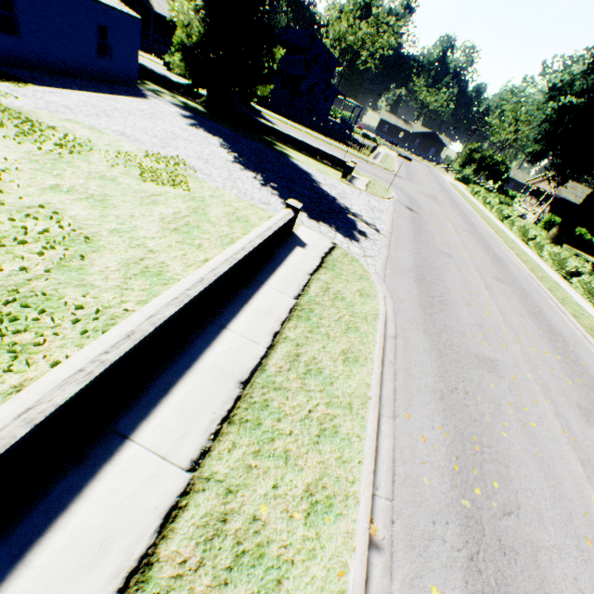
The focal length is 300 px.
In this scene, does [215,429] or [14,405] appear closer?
[14,405]

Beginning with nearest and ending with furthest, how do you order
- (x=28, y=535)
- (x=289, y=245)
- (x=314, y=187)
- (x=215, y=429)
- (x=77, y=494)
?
1. (x=28, y=535)
2. (x=77, y=494)
3. (x=215, y=429)
4. (x=289, y=245)
5. (x=314, y=187)

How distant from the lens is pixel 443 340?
7.79 metres

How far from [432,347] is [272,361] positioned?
4.45 m

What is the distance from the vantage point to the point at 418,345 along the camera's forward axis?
23.5ft

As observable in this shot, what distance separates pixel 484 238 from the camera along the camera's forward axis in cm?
2150

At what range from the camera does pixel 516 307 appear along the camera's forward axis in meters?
11.9

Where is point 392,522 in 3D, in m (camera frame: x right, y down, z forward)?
(1.20, 2.85, 3.75)

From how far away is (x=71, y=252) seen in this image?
5.42 metres

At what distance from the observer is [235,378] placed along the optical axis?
4.46 metres

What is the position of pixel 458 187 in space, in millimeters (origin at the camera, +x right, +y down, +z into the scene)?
(25059, -16971, 46219)

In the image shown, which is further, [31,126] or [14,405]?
[31,126]

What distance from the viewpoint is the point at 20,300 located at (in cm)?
430

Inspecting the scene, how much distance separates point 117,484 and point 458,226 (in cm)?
2360

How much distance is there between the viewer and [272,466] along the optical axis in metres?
3.65

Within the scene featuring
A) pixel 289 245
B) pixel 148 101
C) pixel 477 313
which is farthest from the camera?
pixel 148 101

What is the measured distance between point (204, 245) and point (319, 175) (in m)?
12.8

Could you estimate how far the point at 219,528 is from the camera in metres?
2.99

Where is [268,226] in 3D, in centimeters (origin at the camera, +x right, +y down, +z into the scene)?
(-70, -173, 732)

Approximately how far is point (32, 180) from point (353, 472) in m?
8.88

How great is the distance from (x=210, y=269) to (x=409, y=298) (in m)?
6.28

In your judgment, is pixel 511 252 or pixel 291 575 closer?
pixel 291 575

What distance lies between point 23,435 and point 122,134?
12.3 m
